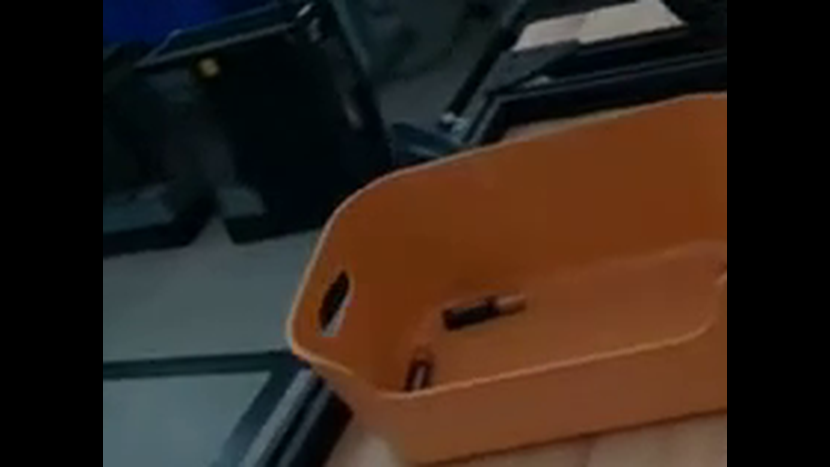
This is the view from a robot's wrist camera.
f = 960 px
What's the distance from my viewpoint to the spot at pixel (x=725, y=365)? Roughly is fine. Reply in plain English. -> The distance between the lens and the spot at pixel (x=725, y=365) is 1 ft.
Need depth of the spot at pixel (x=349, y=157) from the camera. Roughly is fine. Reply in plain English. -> The spot at pixel (x=349, y=157) is at a depth of 8 ft.
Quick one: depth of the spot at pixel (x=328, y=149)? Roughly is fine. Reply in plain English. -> The camera sees the spot at pixel (x=328, y=149) at a depth of 9 ft.
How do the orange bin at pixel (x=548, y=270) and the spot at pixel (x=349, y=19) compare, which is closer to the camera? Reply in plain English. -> Comparing how far the orange bin at pixel (x=548, y=270) and the spot at pixel (x=349, y=19) are from the camera, the nearer is the orange bin at pixel (x=548, y=270).
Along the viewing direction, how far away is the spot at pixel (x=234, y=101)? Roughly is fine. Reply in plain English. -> Looking through the camera, the spot at pixel (x=234, y=101) is about 8 ft away.
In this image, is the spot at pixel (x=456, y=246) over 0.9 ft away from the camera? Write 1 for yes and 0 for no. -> 1
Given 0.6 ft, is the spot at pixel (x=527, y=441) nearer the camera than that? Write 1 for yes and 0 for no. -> 0
